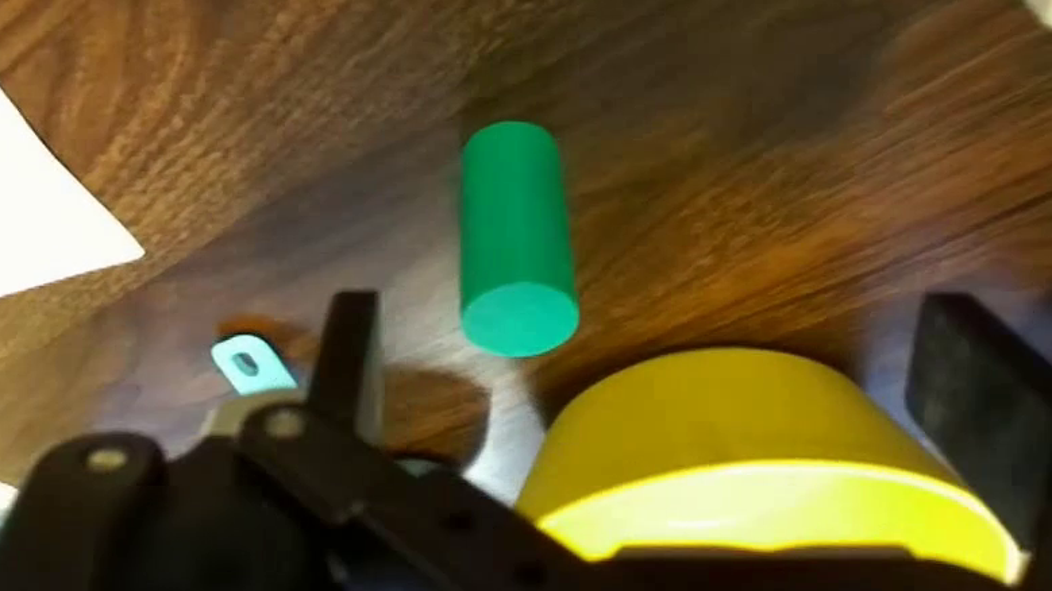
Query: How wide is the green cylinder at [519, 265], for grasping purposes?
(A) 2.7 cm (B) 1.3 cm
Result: (A) 2.7 cm
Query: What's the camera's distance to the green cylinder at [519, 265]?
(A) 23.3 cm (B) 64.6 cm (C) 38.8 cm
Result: (A) 23.3 cm
